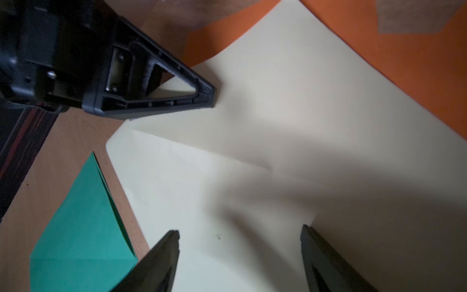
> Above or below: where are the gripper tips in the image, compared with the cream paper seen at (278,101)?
below
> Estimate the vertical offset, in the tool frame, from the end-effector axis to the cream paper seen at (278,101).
up 2.4 inches
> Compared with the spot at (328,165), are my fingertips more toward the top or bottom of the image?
bottom
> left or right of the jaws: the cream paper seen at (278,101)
right
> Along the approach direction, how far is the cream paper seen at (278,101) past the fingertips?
2.4 inches
